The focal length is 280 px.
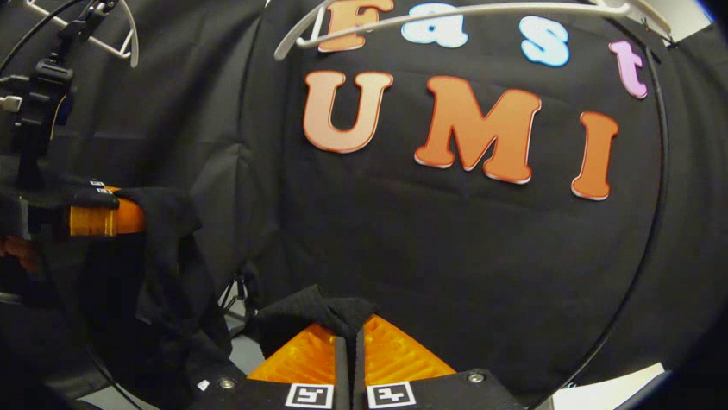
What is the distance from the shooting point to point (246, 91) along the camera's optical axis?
3.173 feet

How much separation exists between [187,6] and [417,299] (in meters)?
1.49

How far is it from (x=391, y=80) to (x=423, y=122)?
0.21 metres

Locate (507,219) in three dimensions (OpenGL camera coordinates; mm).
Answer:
(463, -63, -809)

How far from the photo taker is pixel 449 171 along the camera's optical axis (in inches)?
34.22

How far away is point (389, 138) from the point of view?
92.5 centimetres

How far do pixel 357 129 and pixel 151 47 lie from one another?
33.82 inches

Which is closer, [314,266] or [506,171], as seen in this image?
[506,171]

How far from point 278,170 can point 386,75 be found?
596mm

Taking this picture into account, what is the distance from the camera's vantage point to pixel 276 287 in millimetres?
1014

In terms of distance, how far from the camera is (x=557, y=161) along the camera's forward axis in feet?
2.44

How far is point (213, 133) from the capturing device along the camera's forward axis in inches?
35.39

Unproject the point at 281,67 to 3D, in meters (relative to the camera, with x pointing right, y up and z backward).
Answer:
(-0.336, 0.642, -0.980)

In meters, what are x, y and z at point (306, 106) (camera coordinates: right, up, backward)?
(-0.222, 0.435, -1.002)

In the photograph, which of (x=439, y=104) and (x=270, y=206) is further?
(x=270, y=206)

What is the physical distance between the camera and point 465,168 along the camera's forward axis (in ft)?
2.79

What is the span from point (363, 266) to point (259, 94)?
0.86 metres

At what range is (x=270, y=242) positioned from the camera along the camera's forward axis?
1.06 metres

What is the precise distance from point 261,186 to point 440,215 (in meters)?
0.68

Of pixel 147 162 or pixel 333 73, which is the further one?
pixel 333 73

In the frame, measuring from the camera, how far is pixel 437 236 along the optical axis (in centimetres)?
87.5
